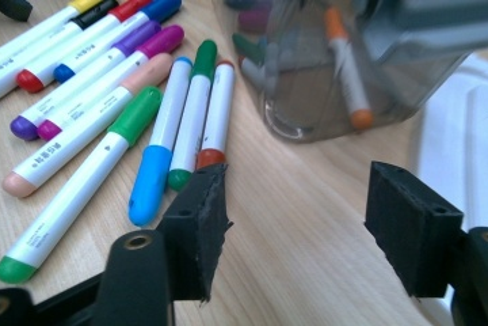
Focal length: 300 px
Question: Scrolling through this picture from its lower end, which of the blue-capped marker at pixel (x=145, y=198) or the green-capped marker at pixel (x=189, y=137) do you come across first?
A) the blue-capped marker
B) the green-capped marker
Answer: A

Question: Dragging the blue-capped marker at pixel (x=145, y=198) to the right in the image: toward the centre or away from the centre?
A) toward the centre
B) away from the centre
Answer: A

